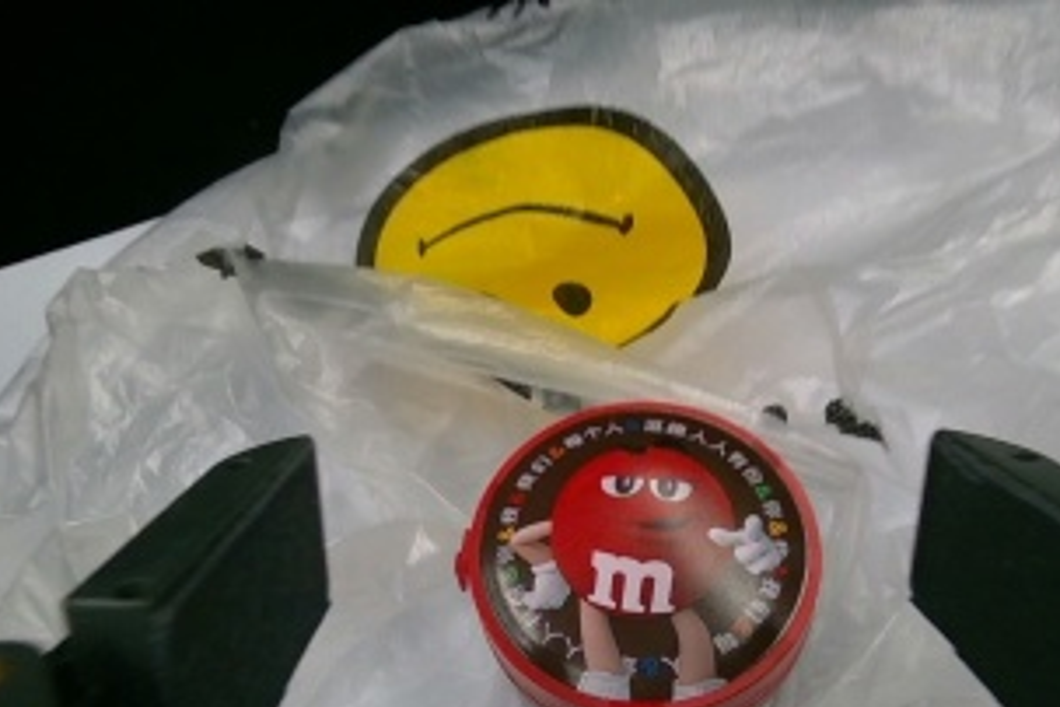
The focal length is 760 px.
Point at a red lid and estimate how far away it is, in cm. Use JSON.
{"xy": [641, 558], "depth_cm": 13.4}
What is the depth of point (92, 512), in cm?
20.3
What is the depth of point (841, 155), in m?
0.172
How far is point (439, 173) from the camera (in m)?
0.234
